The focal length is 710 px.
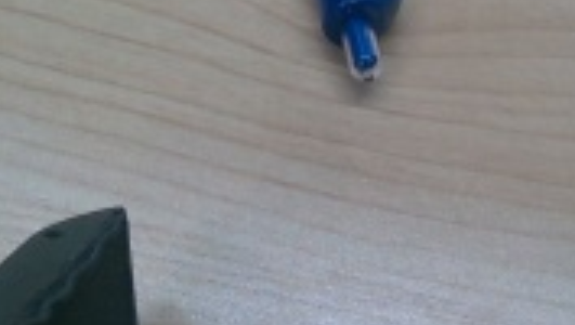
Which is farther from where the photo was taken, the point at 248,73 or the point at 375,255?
the point at 248,73

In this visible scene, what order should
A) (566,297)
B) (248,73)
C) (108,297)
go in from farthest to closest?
1. (248,73)
2. (566,297)
3. (108,297)

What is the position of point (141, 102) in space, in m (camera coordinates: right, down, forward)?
(-0.025, -0.010, 0.129)

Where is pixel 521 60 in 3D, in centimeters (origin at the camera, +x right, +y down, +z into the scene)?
(4.3, -1.9, 12.8)

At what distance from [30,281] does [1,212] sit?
0.163 feet

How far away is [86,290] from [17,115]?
0.062 m

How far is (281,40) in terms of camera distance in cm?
13.4

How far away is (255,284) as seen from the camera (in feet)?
0.357

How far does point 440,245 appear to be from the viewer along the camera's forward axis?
0.359 feet

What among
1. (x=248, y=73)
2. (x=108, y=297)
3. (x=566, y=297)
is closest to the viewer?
(x=108, y=297)

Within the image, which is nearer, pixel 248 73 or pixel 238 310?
pixel 238 310

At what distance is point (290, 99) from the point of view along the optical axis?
0.415 ft

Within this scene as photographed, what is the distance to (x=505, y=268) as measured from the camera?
0.107 meters

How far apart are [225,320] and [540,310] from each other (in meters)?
0.048

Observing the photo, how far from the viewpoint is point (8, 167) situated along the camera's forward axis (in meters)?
0.124

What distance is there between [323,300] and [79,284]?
1.65 inches

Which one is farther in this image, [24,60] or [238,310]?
[24,60]

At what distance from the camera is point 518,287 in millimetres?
105

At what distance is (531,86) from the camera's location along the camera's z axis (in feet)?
0.408

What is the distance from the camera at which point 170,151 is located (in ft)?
0.402

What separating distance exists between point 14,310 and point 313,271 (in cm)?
5.1

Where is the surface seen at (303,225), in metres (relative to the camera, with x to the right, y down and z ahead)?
(0.003, 0.010, 0.113)

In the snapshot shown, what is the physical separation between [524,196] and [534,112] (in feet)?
0.057
